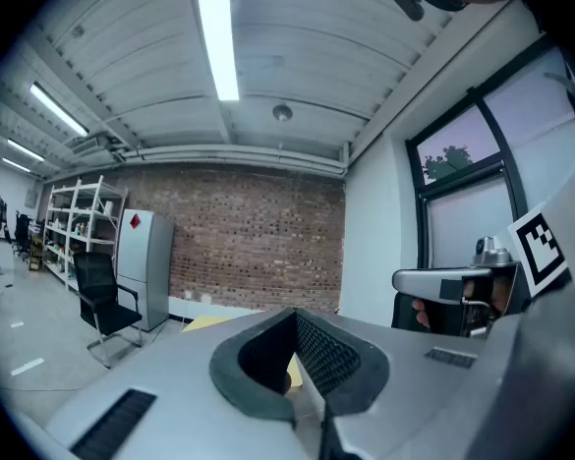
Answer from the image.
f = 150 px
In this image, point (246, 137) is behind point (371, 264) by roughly 1.8 feet.
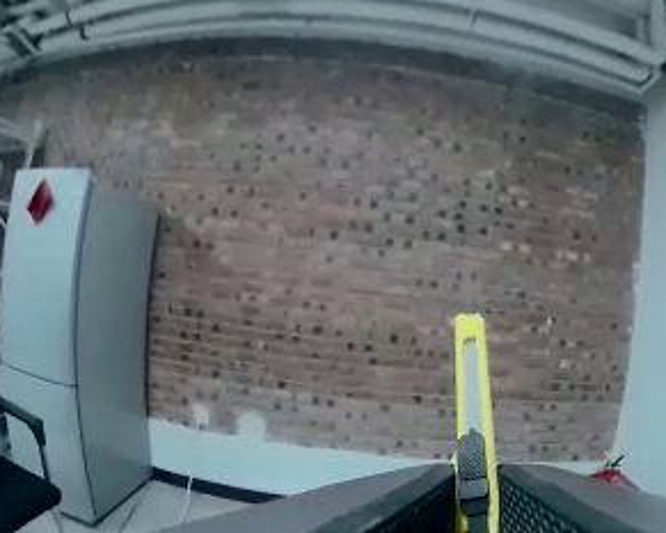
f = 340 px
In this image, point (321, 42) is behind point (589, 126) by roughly 1.1 feet.
